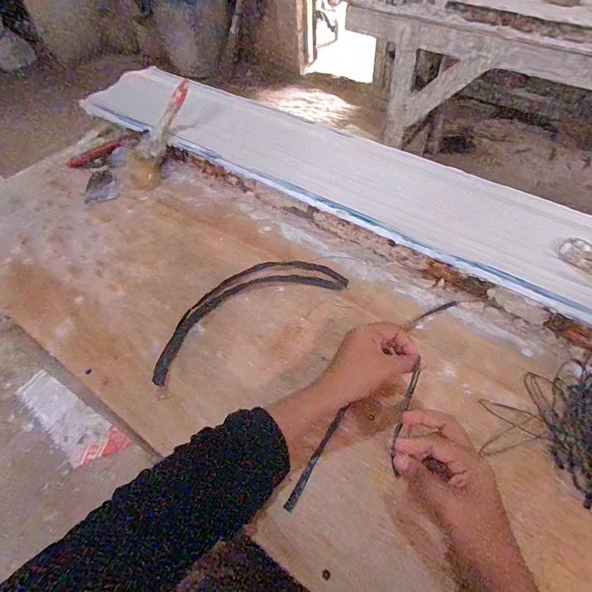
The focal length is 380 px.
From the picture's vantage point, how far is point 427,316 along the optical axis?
51.4cm

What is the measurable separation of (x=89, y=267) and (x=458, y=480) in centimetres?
56.1

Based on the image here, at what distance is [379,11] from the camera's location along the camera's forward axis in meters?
1.226

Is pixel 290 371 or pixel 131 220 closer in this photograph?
pixel 290 371

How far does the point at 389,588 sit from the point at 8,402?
142.4cm

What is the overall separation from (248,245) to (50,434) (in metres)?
1.086

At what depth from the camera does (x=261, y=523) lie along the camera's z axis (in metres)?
0.372

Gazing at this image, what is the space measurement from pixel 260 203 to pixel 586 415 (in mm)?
543

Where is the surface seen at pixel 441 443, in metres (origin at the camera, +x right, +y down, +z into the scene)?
(0.129, 0.130, 0.334)

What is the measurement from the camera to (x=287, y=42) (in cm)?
248.5

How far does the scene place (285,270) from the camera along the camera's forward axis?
22.57 inches

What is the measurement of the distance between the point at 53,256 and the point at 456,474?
0.625 metres

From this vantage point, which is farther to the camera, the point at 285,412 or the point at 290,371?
the point at 290,371

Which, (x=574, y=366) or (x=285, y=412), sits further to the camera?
(x=574, y=366)

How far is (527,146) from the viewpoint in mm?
2049

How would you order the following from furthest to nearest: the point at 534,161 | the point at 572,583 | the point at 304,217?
the point at 534,161
the point at 304,217
the point at 572,583

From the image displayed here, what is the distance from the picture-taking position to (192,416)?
1.439 feet

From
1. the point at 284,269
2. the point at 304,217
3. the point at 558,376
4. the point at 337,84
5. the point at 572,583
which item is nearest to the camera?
the point at 572,583

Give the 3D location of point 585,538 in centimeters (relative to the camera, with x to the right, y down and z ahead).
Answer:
(27.4, 23.0, 35.9)

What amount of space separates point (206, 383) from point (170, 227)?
29.7cm

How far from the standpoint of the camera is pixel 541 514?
0.372 metres

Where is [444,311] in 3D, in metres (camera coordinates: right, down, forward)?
(0.203, 0.022, 0.517)

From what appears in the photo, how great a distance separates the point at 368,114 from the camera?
91.97 inches
